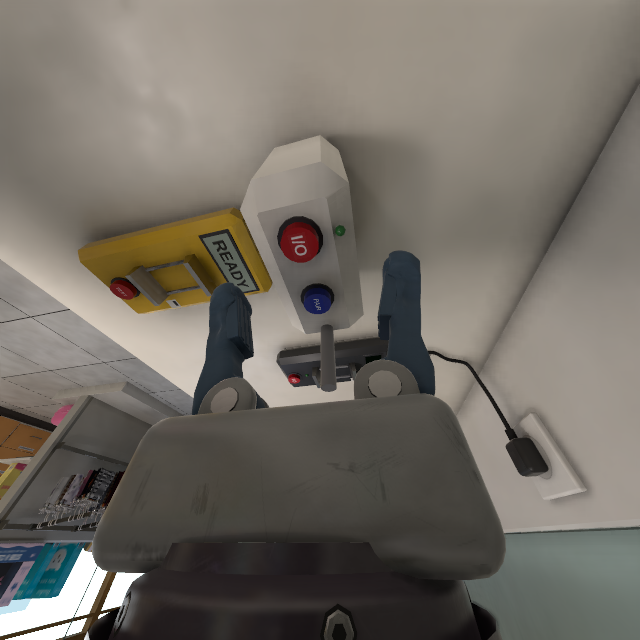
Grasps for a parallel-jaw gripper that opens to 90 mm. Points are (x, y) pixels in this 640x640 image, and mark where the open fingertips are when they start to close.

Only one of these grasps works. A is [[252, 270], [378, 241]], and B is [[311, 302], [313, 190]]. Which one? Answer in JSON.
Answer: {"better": "A", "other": "too_narrow"}

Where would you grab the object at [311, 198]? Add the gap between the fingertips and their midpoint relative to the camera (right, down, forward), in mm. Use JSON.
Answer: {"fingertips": [[256, 267], [372, 244]], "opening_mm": 83, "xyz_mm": [-5, -44, 156]}

